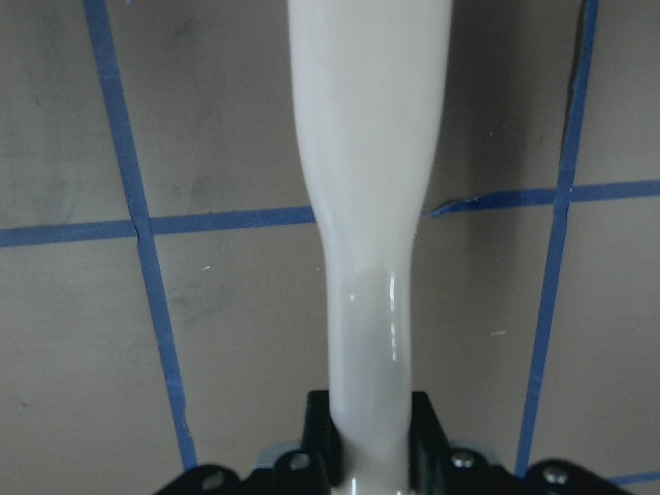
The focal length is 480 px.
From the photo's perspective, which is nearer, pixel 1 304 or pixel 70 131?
pixel 70 131

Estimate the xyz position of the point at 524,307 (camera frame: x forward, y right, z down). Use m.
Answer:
(0.303, 0.120, 0.040)

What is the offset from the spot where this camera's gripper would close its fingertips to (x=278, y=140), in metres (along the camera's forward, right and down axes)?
(0.089, -0.041, -0.114)

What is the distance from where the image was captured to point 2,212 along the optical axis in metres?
0.249

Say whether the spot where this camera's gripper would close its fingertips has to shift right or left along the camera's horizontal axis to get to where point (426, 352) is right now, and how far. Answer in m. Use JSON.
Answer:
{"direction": "right", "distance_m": 0.048}

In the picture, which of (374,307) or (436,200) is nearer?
(374,307)

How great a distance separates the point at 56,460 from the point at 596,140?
390 millimetres

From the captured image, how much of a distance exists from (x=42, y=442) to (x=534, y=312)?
0.329 metres

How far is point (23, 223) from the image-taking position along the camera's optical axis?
252 mm

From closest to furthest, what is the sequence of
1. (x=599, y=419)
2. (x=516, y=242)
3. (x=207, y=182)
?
1. (x=207, y=182)
2. (x=516, y=242)
3. (x=599, y=419)

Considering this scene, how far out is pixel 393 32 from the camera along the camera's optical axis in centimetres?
10.9

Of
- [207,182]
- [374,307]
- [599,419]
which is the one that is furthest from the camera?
[599,419]

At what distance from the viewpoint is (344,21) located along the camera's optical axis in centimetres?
10.9

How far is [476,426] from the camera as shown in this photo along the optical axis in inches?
13.31

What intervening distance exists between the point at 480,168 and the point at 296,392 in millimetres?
181

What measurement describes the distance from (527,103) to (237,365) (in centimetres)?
22.7

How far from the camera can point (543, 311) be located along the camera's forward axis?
1.002 ft

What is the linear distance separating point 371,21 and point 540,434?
336 mm

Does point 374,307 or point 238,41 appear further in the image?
point 238,41

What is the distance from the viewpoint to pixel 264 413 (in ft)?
1.034

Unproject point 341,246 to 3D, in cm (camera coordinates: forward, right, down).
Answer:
(12.1, 0.1, 0.1)

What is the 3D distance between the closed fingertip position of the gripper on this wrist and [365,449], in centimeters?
3.3

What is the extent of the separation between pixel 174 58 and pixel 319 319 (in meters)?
0.164

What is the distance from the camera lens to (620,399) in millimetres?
341

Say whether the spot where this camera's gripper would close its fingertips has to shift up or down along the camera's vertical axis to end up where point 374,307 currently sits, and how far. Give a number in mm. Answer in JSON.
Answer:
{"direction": "up", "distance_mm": 44}

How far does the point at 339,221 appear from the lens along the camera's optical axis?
0.120m

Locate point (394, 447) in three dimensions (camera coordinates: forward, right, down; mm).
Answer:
(129, 16, 55)
